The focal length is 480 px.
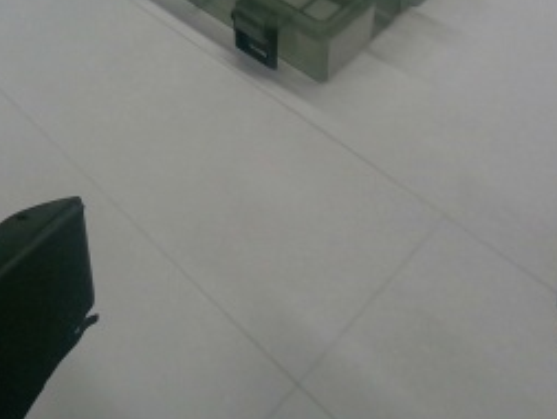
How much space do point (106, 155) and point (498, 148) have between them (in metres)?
0.186

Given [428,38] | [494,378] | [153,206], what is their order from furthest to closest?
[428,38] → [153,206] → [494,378]

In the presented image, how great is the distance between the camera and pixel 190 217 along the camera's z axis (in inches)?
8.41

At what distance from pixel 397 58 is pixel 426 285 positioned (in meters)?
0.123

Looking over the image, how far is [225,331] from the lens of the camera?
0.189 meters

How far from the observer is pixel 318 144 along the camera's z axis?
0.227 m

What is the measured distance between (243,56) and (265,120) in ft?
0.150

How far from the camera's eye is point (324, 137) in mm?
229

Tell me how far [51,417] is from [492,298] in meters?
0.173

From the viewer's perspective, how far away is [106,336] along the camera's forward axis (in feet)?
0.627

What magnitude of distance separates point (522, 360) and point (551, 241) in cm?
5.2

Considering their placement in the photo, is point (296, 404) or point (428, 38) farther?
point (428, 38)

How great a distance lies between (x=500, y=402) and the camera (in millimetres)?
171

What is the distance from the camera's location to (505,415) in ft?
0.553

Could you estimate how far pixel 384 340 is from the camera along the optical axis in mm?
183

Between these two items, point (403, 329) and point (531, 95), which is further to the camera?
point (531, 95)

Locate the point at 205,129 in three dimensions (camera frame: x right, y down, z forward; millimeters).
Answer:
(-36, -40, 236)

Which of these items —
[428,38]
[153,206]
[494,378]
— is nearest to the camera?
[494,378]

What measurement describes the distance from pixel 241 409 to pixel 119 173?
0.396 feet

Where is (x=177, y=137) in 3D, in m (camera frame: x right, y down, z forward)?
(-0.050, -0.035, 0.235)

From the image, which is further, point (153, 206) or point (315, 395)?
point (153, 206)

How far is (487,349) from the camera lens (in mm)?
179

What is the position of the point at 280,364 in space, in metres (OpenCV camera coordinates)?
(0.001, 0.058, 0.182)
